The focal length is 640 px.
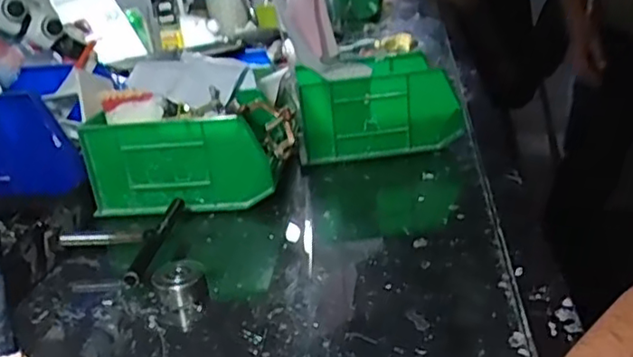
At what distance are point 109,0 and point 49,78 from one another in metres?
0.435

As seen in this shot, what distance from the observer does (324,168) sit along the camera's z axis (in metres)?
0.644

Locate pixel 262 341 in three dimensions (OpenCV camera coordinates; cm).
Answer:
(-3.3, 9.9, 38.8)

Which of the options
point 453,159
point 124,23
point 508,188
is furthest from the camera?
point 124,23

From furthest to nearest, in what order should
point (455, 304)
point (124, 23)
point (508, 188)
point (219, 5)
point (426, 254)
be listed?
point (219, 5)
point (124, 23)
point (508, 188)
point (426, 254)
point (455, 304)

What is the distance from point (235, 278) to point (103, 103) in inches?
9.06

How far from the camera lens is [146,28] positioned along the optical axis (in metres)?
1.181

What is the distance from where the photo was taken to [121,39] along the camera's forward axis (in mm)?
1072

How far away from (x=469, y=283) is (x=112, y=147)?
0.323 metres

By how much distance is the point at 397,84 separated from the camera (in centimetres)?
63.2

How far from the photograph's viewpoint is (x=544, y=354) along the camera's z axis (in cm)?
35.8

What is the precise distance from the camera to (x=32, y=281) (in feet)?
1.548

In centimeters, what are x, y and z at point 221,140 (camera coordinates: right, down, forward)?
(-8.1, -3.2, 54.1)

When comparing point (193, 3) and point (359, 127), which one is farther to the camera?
point (193, 3)

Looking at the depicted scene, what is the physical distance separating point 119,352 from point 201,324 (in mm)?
52

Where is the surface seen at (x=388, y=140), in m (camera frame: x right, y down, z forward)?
(0.073, -0.038, 0.650)

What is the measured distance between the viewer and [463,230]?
489 mm

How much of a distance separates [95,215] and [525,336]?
388 mm

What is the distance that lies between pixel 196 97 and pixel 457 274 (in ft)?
0.985

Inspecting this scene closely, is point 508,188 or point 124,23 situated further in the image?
point 124,23

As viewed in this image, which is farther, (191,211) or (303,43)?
(303,43)

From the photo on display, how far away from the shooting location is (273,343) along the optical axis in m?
0.385

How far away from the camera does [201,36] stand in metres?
1.274
